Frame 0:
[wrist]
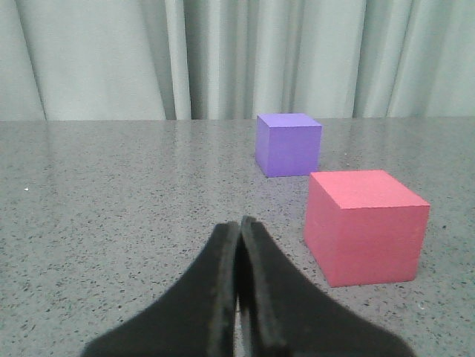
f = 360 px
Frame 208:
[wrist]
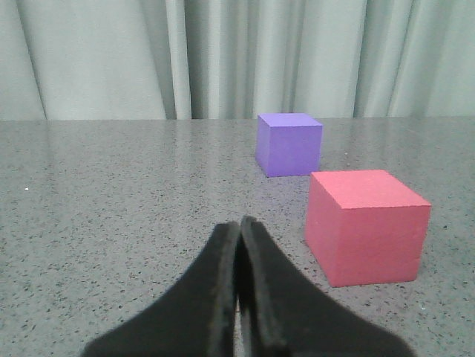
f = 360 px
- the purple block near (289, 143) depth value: 402 mm
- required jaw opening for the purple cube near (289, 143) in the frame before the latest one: 80 mm
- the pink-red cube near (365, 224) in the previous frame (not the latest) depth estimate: 229 mm
